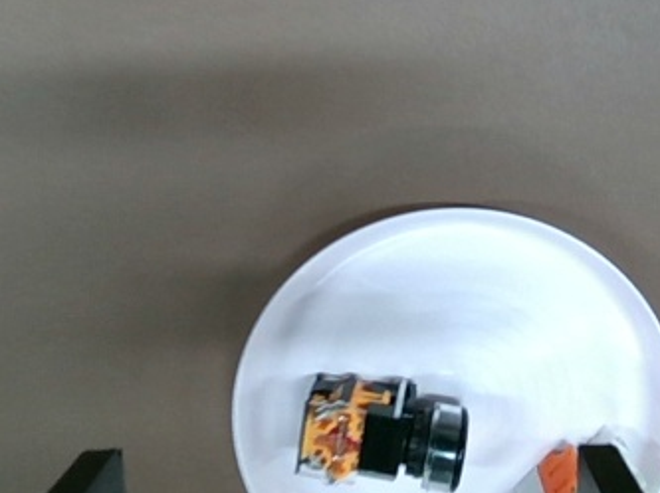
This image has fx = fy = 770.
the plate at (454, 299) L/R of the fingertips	right
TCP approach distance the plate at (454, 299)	15.9 cm
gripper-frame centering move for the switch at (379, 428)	right by 0.4 cm, down by 5.5 cm
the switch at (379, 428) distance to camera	30.5 cm
